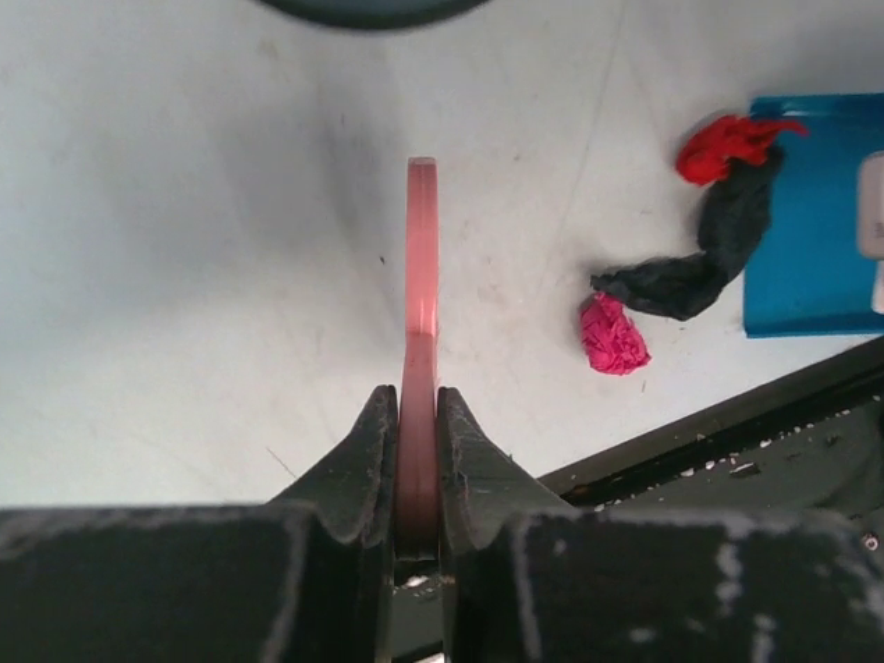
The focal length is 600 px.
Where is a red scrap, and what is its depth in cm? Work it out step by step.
Position in the image: (732, 139)
Opposite edges: (677, 166), (790, 121)
Size in the image = √((790 − 677)² + (166 − 121)²) = 122 px
Actual size ≈ 6.2 cm
Depth = focal length × actual size / size in the image = 600 × 6.2 / 122 = 30.5 cm
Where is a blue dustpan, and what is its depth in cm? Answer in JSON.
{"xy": [810, 273], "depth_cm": 32.9}
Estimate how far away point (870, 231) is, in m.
0.23
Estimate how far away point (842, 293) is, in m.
0.33
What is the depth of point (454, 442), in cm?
10.6
